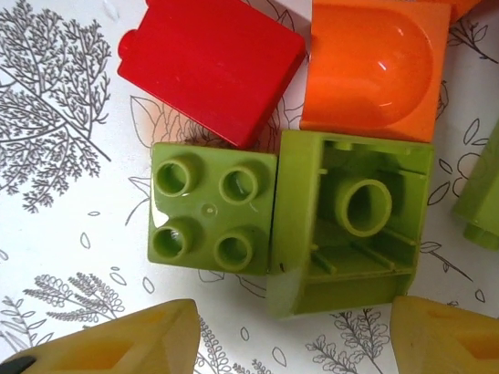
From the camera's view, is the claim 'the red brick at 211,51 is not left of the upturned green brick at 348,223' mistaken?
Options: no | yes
yes
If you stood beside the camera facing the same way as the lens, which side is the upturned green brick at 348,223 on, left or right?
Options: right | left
right
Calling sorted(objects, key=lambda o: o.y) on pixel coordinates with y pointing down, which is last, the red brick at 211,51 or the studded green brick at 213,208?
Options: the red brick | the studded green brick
the studded green brick
